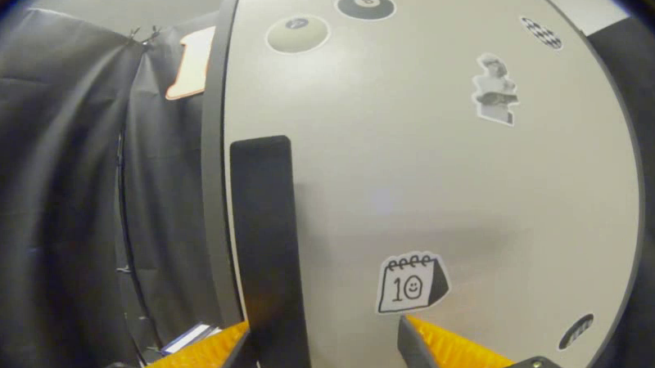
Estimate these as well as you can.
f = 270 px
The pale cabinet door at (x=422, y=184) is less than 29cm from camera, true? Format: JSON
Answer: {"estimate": true}
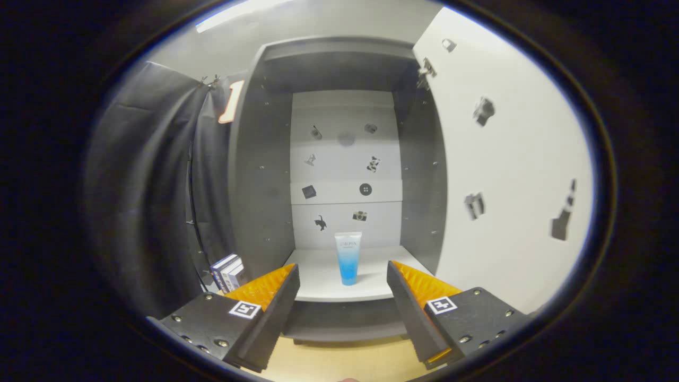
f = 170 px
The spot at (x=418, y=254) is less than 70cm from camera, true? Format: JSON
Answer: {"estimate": true}
